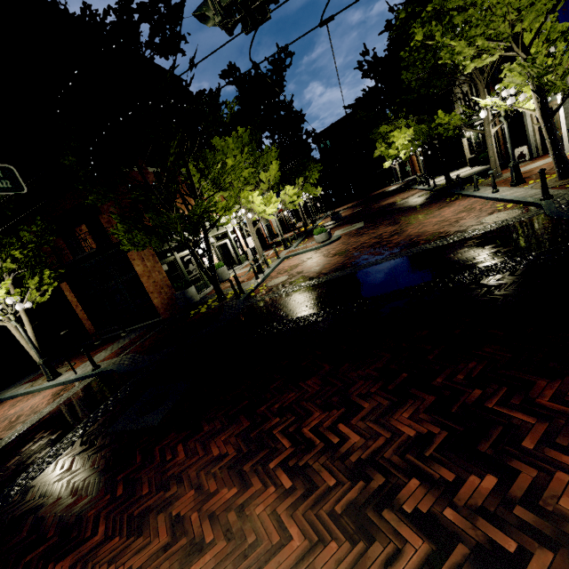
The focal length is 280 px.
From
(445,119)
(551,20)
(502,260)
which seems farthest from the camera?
(445,119)

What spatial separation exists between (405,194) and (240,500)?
2716 cm

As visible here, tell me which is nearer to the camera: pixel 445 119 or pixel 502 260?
pixel 502 260

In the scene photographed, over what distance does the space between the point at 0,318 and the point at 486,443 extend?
14.7m

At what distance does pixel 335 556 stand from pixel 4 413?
501 inches

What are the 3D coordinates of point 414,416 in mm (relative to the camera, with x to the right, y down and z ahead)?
(1449, 1468, 3164)

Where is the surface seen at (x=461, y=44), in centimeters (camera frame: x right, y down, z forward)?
(524, -711, 841)

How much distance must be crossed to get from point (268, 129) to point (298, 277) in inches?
901

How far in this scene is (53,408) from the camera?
820 centimetres

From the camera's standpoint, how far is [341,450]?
312cm

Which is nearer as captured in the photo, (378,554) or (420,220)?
(378,554)

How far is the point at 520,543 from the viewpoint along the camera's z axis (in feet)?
6.24

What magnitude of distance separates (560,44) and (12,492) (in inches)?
665

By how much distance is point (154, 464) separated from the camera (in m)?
4.14

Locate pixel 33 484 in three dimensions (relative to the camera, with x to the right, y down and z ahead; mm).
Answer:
(-4314, 3444, 4887)

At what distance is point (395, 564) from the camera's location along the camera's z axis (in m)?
2.05

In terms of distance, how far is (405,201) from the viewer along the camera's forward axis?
820 inches

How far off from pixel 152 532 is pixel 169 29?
12944 millimetres

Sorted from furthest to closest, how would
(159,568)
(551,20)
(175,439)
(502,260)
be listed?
(551,20) > (502,260) > (175,439) > (159,568)

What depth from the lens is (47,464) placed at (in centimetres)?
533

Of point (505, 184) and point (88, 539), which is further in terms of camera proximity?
point (505, 184)

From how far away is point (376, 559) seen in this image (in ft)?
6.96

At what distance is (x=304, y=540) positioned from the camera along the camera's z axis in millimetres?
2436
